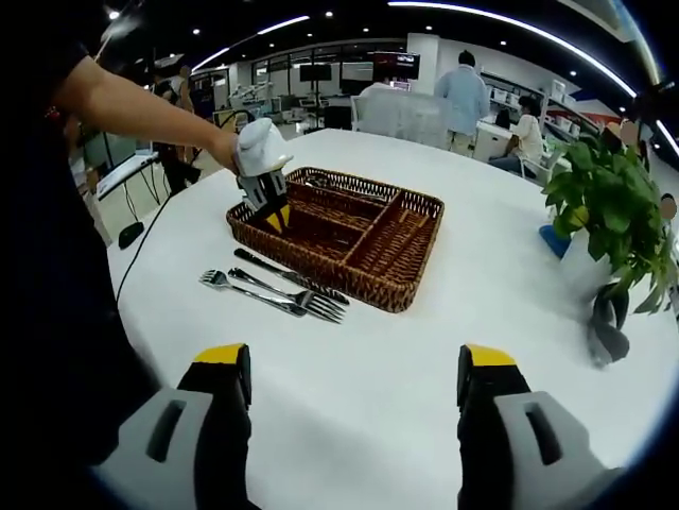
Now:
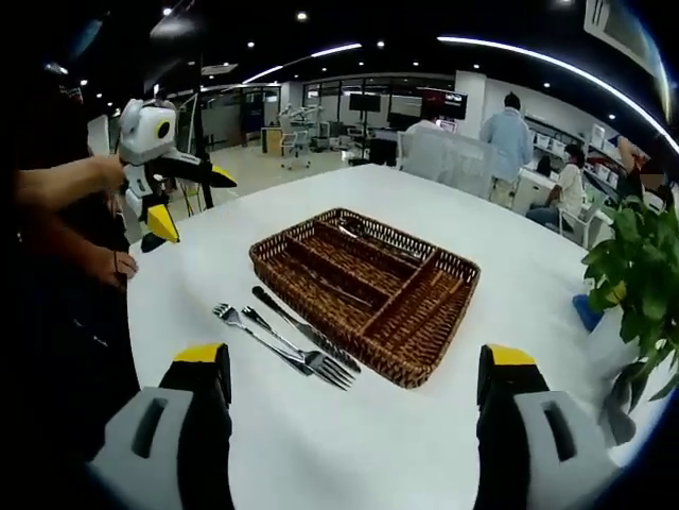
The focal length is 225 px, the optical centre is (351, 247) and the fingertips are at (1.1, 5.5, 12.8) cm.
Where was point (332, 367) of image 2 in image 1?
[322, 302]
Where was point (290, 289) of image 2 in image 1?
[271, 240]
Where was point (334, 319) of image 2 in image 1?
[317, 256]
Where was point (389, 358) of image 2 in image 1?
[374, 281]
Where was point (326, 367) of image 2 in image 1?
[316, 303]
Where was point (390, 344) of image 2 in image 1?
[372, 275]
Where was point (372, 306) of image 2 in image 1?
[349, 243]
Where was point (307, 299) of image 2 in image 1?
[288, 244]
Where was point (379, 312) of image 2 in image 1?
[356, 245]
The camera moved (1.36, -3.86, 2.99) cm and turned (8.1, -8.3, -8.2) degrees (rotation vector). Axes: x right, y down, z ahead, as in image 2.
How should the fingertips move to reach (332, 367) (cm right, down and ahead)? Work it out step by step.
Match in image 1: (322, 302)
Lens distortion: too large to triangulate
Estimated depth ≈ 25.5 cm
Right of the camera ≈ -2.3 cm
Down from the camera ≈ 15.2 cm
From the fingertips = (right, down, depth) - fingertips = (-2.3, 15.2, 25.5) - (1.1, 5.5, 12.8) = (-3.4, 9.7, 12.7) cm
Would the fingertips close on that exact spot? no
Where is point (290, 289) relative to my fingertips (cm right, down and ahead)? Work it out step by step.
Match in image 1: (271, 240)
Lens distortion: too large to triangulate
Estimated depth ≈ 31.3 cm
Right of the camera ≈ -8.9 cm
Down from the camera ≈ 6.1 cm
From the fingertips = (right, down, depth) - fingertips = (-8.9, 6.1, 31.3) - (1.1, 5.5, 12.8) = (-10.0, 0.6, 18.5) cm
Would the fingertips close on that exact spot? no
